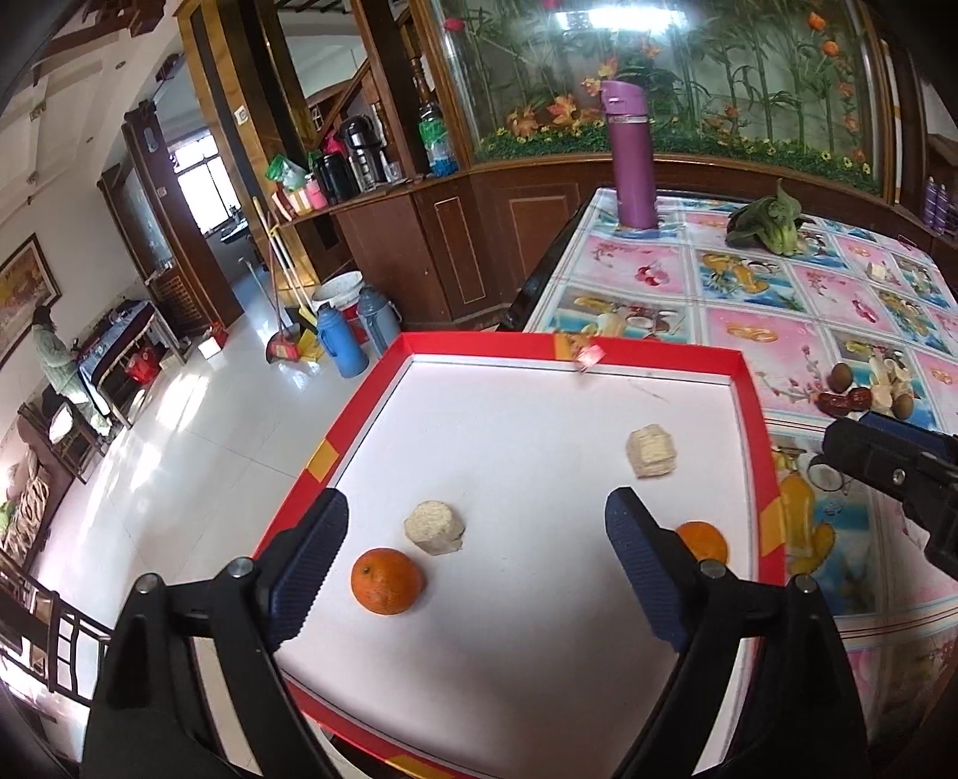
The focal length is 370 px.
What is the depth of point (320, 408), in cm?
155.5
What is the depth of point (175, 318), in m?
2.903
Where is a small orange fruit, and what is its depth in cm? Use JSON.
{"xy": [387, 582], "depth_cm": 14.5}
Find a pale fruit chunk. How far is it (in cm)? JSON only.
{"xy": [434, 528], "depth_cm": 17.2}
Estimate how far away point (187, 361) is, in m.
2.618
